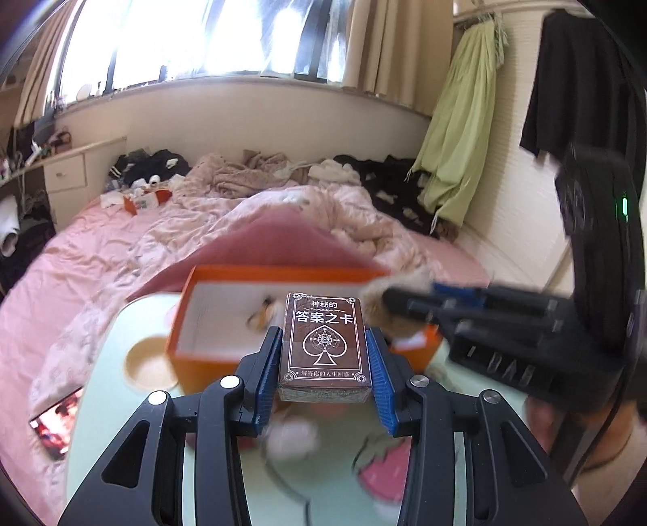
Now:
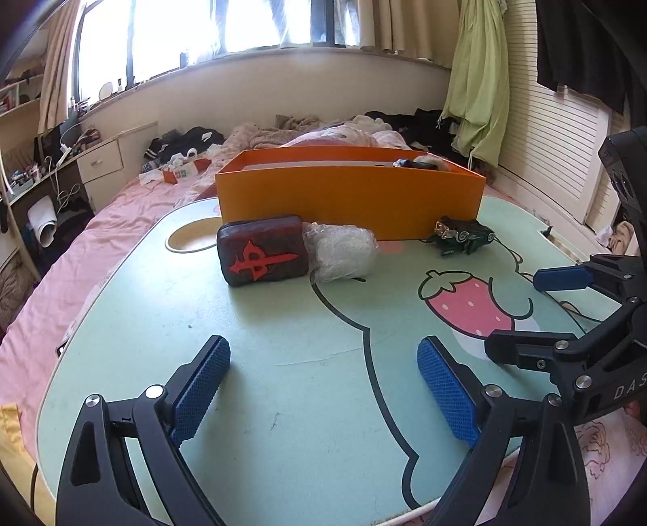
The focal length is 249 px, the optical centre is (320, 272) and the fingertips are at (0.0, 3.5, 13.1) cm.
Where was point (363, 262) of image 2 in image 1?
[307, 450]
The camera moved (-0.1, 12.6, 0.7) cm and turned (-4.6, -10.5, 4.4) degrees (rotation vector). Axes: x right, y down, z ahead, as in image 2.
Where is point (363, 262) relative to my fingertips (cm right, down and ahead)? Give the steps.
In image 1: (307, 450)
Lens distortion: too large to triangulate
Depth ≈ 16.0 cm
Right of the camera = (x - centre x) × depth / focal length = (363 - 320) × 16.0 / 249 = 2.8 cm
Down from the camera = (y - centre y) × depth / focal length = (262 - 272) × 16.0 / 249 = -0.6 cm
From the fingertips = (right, down, depth) - fingertips = (2.8, -0.6, 16.0) - (0.0, 3.5, 13.1) = (2.8, -4.1, 2.9) cm
If I closed now, would that point be between the fingertips? no
